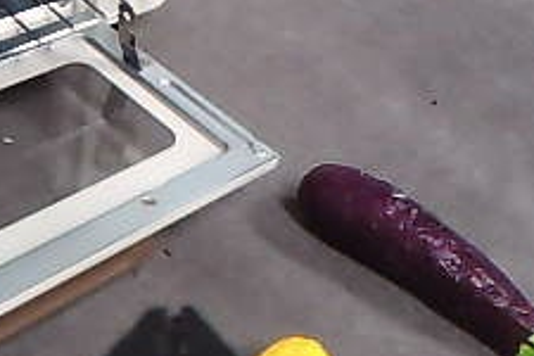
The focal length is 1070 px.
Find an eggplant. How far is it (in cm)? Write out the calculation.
Location: (354, 210)
Endpoints: (425, 300), (464, 241)
Span in pixels = √((464 − 425)² + (300 − 241)²) = 71 px
Physical span ≈ 3.8 cm
Distance = focal length × physical span / span in pixels = 1070 × 3.8 / 71 = 57.3 cm
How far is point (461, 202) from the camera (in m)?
0.650
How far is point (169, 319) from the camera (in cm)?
13.1
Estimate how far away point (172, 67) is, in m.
0.696
